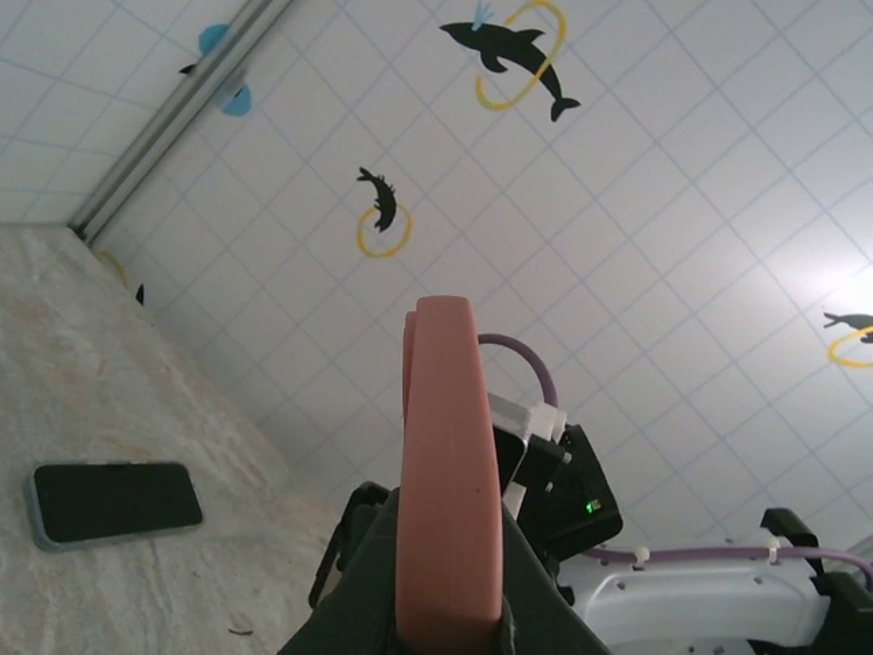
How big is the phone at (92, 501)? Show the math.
Actual size: about 14.4 cm
Edges: (29, 510), (193, 487)
Apparent size = sqrt((193 - 29)^2 + (510 - 487)^2) = 166 px
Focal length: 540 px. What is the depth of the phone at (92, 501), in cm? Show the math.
Distance = focal length * actual size / apparent size = 540 * 14.4 / 166 = 46.8 cm
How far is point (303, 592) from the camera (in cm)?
56.9
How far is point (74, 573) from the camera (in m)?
0.406
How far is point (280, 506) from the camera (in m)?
0.633
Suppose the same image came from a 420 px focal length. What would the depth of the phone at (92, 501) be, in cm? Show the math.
Distance = focal length * actual size / apparent size = 420 * 14.4 / 166 = 36.4 cm
